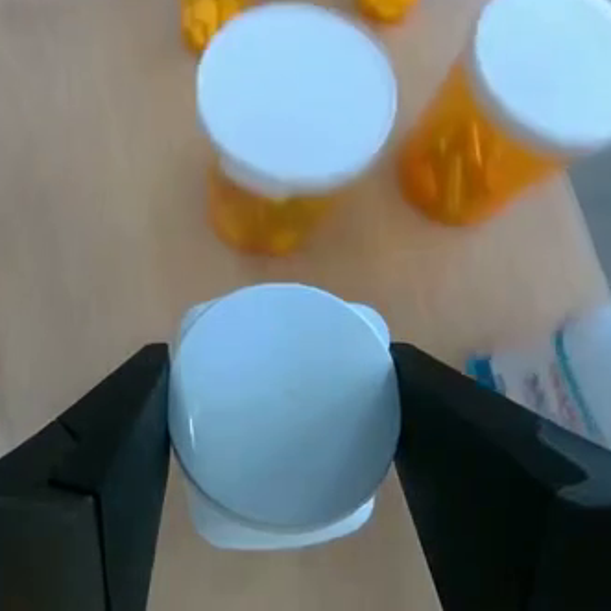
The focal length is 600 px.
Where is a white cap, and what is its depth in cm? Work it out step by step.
Position in the image: (296, 91)
Opposite edges: (198, 100), (395, 100)
Apparent span = 395 - 198 = 197 px
Physical span ~ 4.4 cm
Distance from the camera = focal length * physical span / apparent span = 600 * 4.4 / 197 = 13.4 cm
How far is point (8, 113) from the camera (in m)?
0.196
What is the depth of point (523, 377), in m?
0.156
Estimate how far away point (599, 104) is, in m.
0.138
